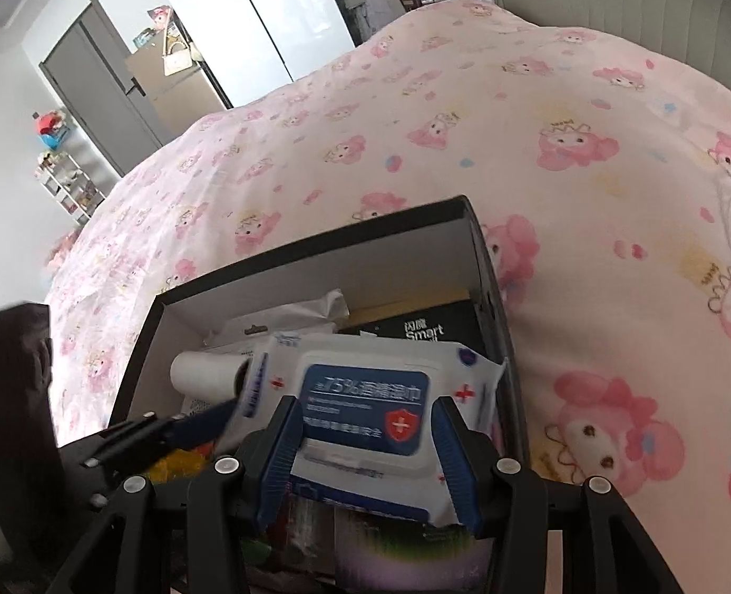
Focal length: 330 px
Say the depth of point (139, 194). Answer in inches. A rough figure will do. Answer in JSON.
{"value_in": 32}
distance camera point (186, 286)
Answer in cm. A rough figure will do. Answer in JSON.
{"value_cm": 27}
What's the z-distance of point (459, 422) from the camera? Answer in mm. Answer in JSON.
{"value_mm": 97}
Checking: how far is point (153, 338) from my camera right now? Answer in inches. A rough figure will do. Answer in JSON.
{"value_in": 10}
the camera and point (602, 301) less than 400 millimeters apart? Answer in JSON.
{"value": true}
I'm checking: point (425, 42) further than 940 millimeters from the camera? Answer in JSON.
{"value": false}
